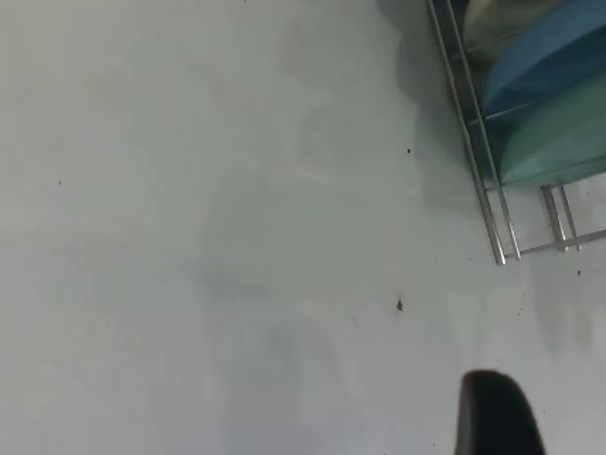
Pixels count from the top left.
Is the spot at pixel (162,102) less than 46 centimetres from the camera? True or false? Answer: true
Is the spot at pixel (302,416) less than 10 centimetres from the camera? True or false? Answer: false
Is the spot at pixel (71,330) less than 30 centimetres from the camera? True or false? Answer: true
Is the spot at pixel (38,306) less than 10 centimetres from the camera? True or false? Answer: false
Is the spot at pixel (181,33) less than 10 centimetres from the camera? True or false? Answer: false
